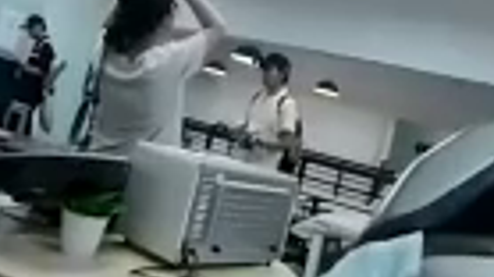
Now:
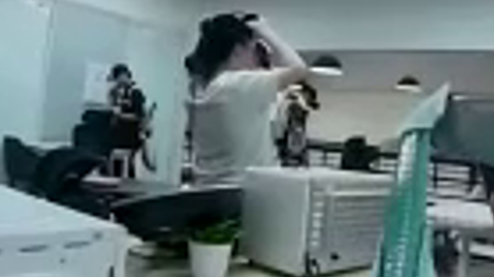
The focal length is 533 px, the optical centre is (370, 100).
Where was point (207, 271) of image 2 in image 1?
[77, 244]
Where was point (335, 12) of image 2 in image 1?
[264, 3]
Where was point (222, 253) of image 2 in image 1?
[96, 227]
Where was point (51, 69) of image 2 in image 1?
out of view
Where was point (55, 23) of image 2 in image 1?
out of view
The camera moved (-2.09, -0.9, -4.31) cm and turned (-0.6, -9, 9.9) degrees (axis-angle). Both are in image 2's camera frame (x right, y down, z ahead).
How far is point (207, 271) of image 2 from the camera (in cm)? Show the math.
Match in image 1: (77, 244)
Lens distortion: too large to triangulate
Depth by eye: about 123.4 cm
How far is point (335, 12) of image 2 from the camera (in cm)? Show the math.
Match in image 1: (264, 3)
Lens distortion: small
With the camera's turn undone = (264, 3) rotated by (0.6, 9, -9.9) degrees = (333, 11)
Shift in x = 333 - 335 = -2 px, too small to triangulate
Depth by eye: about 616.9 cm
